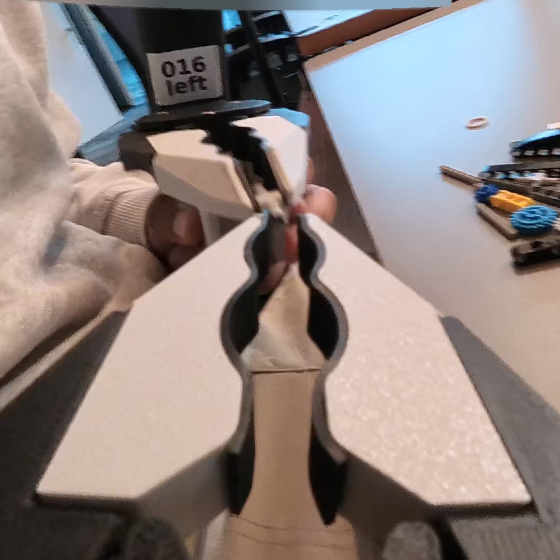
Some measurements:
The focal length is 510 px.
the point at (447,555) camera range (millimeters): 62
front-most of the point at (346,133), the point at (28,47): point at (28,47)
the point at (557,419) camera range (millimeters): 75
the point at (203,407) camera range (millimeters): 77
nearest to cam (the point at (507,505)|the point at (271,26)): point at (507,505)
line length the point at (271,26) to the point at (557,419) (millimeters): 1166
